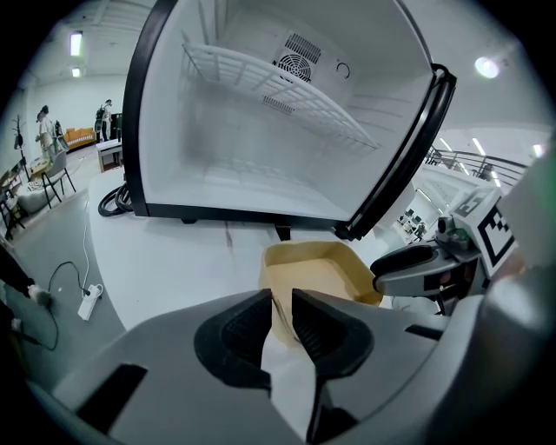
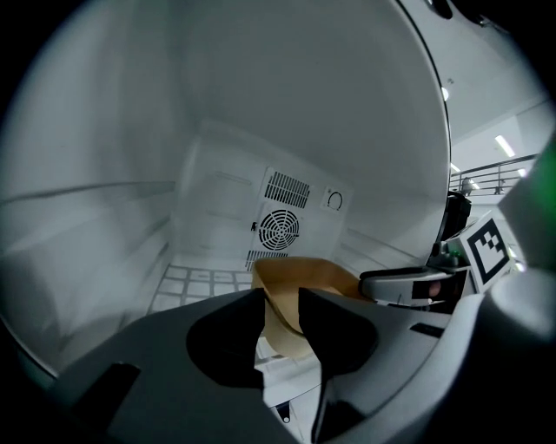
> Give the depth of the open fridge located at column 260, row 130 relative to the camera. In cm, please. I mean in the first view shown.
27.7 cm
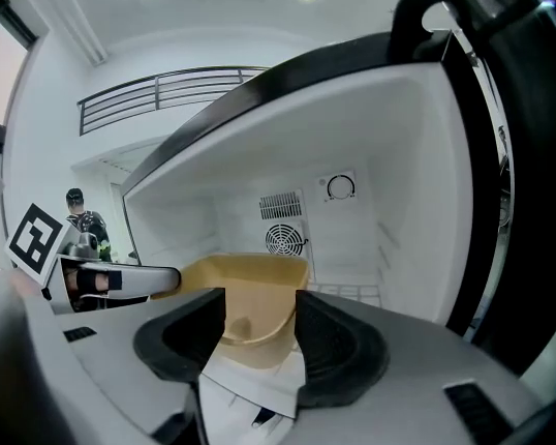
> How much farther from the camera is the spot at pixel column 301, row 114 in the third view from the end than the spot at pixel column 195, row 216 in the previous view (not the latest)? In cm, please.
8.8 cm
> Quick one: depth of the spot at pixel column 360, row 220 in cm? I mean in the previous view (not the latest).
27.8 cm
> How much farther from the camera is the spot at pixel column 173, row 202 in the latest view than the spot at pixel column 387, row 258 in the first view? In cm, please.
10.5 cm
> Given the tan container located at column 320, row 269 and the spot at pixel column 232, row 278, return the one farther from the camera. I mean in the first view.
The tan container located at column 320, row 269
